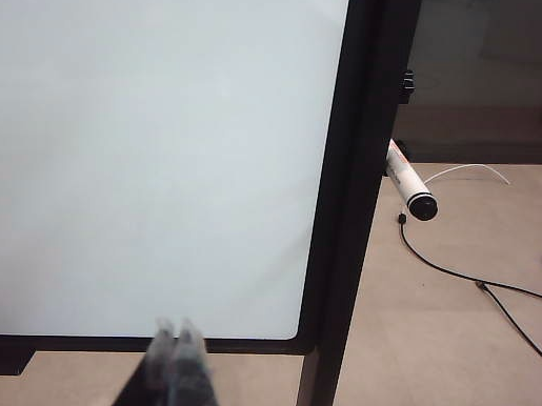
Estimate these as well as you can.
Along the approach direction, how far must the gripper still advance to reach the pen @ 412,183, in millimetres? Approx. 175 mm
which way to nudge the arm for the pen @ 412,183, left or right Right
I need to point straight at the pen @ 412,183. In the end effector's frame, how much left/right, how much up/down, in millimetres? 120 mm right, then 83 mm down
